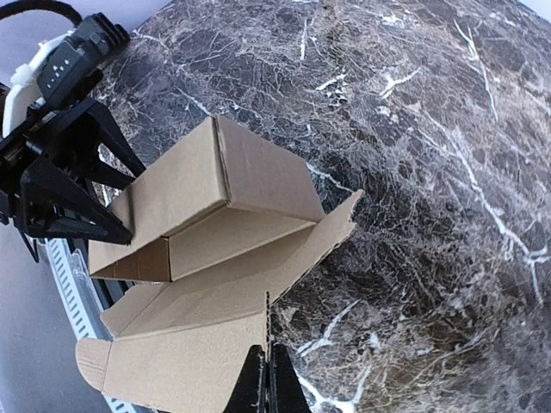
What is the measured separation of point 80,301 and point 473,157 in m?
0.484

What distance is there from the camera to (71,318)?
31.2cm

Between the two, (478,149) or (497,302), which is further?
(478,149)

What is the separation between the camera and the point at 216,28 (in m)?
0.399

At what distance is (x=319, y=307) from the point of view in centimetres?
24.5

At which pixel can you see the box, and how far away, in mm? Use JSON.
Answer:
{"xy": [198, 258], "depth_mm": 248}

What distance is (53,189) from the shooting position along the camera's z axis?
13.7 centimetres

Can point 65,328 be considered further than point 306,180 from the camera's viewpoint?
Yes

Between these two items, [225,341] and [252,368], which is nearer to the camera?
[252,368]

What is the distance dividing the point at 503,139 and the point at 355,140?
16.7cm

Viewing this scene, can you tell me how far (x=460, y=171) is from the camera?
0.243 metres

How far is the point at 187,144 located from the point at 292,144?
0.537 feet

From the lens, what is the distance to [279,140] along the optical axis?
305mm

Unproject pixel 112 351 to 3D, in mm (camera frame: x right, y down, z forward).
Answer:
(-140, 131, 220)

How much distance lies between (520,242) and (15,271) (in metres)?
0.705

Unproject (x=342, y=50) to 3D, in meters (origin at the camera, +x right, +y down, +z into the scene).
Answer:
(0.093, -0.194, 0.321)

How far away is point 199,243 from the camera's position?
24.7 centimetres

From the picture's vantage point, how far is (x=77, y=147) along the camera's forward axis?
0.616 ft
